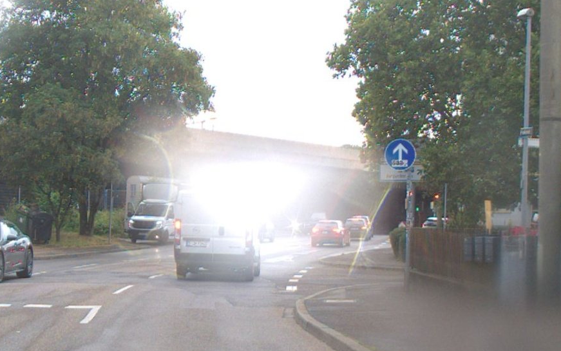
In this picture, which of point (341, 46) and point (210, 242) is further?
point (341, 46)

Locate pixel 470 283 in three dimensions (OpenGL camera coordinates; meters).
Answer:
(3.20, -1.75, -18.07)

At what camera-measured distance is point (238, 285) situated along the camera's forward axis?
25449mm

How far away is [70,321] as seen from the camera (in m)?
15.5

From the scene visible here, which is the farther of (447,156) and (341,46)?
(341,46)

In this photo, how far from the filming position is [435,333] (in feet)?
45.5

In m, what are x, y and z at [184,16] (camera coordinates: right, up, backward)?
(-5.10, 8.02, -55.09)

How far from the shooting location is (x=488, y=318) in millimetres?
15703

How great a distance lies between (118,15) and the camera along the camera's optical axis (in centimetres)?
5197

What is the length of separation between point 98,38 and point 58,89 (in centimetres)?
315

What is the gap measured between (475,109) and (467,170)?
2.15m

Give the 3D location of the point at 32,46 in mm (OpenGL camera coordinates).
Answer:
(-12276, 6110, -50812)

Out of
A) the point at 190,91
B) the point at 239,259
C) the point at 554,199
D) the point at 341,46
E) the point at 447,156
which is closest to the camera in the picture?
the point at 554,199

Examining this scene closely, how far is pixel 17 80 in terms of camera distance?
53.6m

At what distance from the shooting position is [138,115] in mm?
52027

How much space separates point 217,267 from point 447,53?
52.8 ft

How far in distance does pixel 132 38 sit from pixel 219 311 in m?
33.9

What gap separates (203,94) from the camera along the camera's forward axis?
55.1 m

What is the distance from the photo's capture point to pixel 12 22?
172ft

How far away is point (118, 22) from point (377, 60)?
47.5ft

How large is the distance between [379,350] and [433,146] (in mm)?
27972

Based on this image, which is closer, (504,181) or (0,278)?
(0,278)

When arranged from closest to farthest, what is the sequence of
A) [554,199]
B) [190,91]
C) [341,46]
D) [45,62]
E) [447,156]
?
1. [554,199]
2. [447,156]
3. [341,46]
4. [45,62]
5. [190,91]
